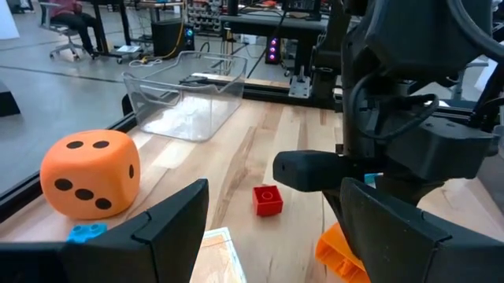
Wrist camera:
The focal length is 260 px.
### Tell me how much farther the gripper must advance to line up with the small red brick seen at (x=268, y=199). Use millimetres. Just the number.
173

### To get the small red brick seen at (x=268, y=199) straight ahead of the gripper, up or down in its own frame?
down

